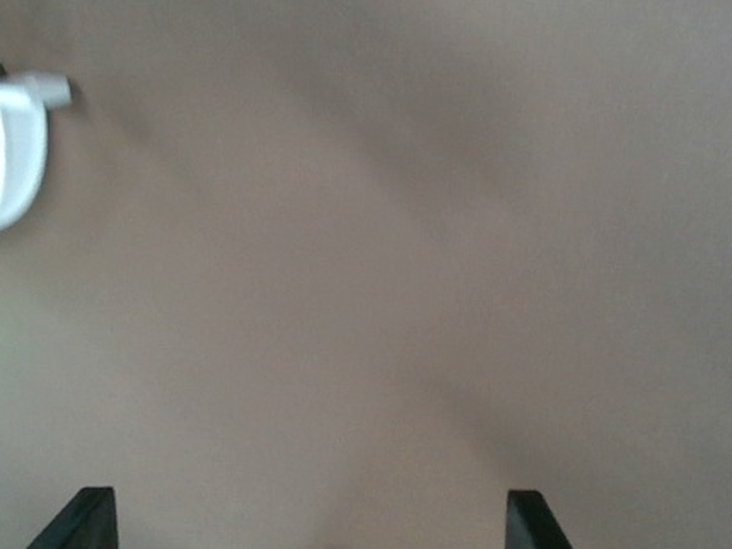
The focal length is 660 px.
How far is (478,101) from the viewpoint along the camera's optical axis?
22.4cm

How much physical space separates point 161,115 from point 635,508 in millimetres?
257

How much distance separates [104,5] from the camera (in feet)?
0.838

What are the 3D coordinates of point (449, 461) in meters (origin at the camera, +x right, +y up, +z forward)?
(0.038, -0.085, 0.302)

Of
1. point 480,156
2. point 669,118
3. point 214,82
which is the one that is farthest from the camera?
point 214,82

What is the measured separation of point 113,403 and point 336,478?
0.447ft

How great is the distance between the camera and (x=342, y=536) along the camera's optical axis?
0.354 meters

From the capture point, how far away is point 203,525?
0.394 m

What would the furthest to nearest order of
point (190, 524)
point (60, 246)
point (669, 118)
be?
point (190, 524), point (60, 246), point (669, 118)

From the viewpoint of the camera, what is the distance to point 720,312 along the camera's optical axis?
228 mm

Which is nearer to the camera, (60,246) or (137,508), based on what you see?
(60,246)

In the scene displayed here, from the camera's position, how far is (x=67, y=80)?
277 mm

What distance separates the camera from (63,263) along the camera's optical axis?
33.0cm

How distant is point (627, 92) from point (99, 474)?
0.367 meters

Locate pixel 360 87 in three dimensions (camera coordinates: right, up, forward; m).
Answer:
(-0.002, 0.066, 0.235)

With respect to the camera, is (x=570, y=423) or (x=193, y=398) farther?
(x=193, y=398)

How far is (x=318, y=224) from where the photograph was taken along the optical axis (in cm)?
26.8

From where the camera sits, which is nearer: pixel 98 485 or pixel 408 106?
pixel 408 106

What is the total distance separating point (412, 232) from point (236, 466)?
18.1 cm

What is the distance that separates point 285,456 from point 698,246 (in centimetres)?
21.9

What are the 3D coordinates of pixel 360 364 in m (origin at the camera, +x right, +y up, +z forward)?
(-0.002, -0.040, 0.293)

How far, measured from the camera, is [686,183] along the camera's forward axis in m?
0.213

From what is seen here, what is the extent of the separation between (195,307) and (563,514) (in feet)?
0.631
